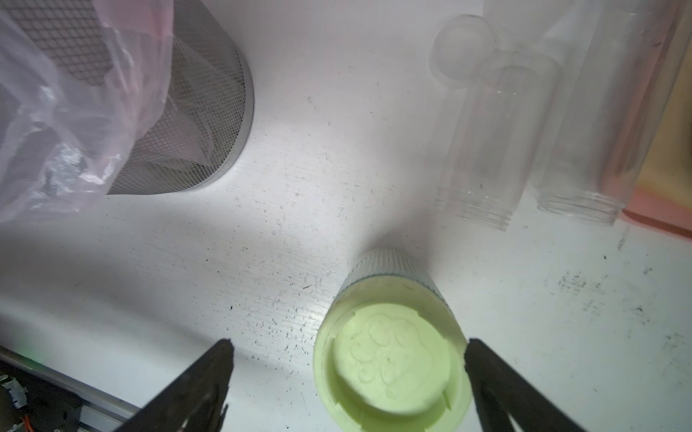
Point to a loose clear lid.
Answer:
(462, 49)

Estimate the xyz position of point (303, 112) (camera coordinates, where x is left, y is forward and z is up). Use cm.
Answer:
(4.7, 26.2, 10.2)

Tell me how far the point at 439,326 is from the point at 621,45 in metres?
0.297

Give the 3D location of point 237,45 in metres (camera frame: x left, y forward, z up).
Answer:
(0.122, 0.270, 0.174)

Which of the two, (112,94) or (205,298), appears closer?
(112,94)

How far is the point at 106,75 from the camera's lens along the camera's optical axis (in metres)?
0.103

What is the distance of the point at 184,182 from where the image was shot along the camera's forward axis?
0.800 feet

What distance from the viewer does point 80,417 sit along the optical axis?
0.318 metres

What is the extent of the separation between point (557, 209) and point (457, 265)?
102 mm

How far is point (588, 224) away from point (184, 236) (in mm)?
425

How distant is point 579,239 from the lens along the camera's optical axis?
0.752ft

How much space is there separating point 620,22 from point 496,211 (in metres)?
0.189

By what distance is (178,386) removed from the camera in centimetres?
7.1

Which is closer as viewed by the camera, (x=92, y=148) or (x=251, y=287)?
(x=92, y=148)

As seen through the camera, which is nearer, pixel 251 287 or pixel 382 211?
pixel 382 211

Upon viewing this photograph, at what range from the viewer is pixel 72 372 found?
318 mm

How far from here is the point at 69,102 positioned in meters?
0.086

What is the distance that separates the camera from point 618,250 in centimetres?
22.5
